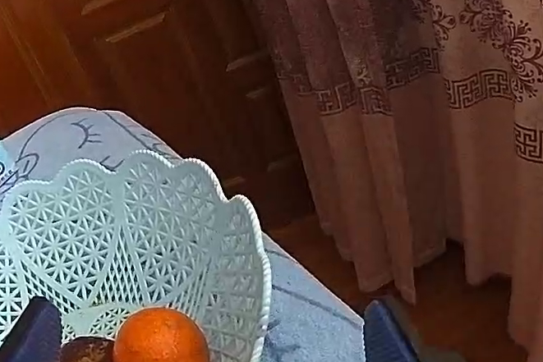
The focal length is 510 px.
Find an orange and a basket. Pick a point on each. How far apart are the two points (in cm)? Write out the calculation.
Orange: pixel (161, 349), depth ≈ 17.2 cm
Basket: pixel (129, 238), depth ≈ 26.3 cm
Offset across the image ≈ 3.8 cm
Depth offset = 26.3 - 17.2 = 9.1 cm
Straight-line distance = √(offset across the image² + depth offset²) = √(3.8² + 9.1²) = 9.9 cm
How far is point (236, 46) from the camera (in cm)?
115.3
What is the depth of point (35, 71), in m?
1.11
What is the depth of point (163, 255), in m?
0.25
